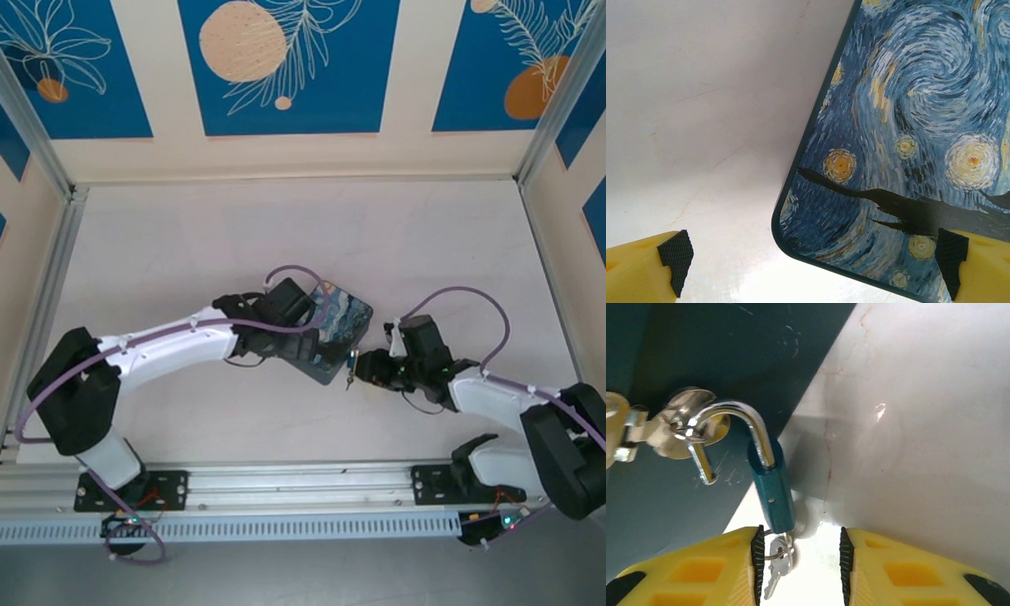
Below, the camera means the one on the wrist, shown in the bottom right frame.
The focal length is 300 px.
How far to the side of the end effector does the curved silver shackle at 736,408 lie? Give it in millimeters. Left: 17 millimeters
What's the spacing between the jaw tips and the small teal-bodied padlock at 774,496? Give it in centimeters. 1.7 centimeters
